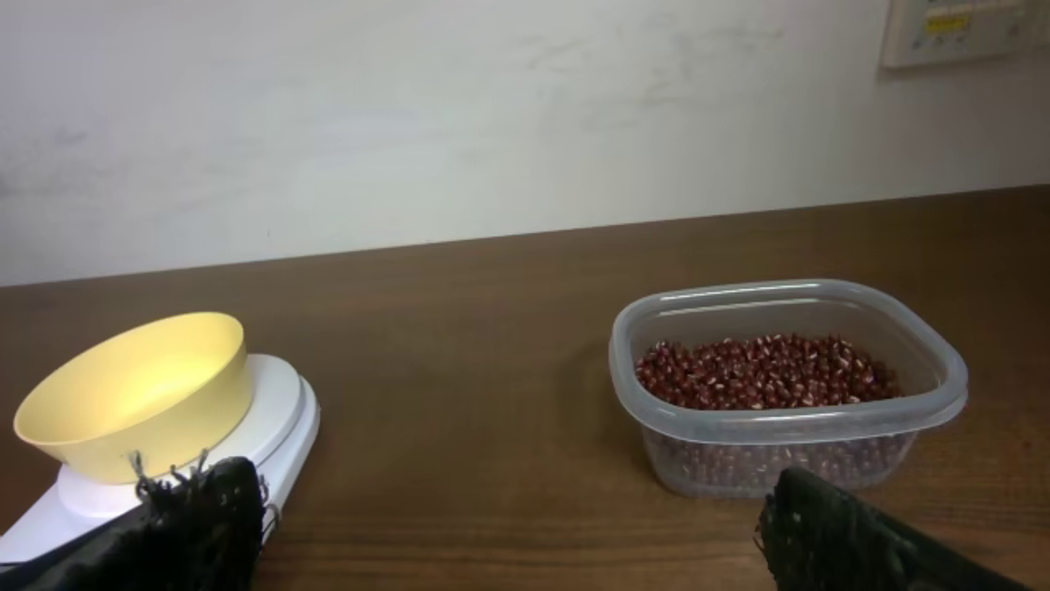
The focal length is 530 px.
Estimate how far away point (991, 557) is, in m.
0.24
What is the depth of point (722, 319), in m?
0.33
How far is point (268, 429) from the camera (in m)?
0.32
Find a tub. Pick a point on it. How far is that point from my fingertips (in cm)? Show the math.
Where the fingertips would meet: pixel (519, 490), depth ~ 9.5 cm
Tub: pixel (788, 297), depth ~ 32.2 cm
Forward = object depth - fingertip depth = 32.2 - 9.5 = 22.7 cm
Right of the fingertips ~ 16.3 cm
Down from the fingertips ~ -3.3 cm
Straight-line distance = sqrt(forward**2 + right**2 + down**2) = sqrt(22.7**2 + 16.3**2 + (-3.3)**2) = 28.1 cm
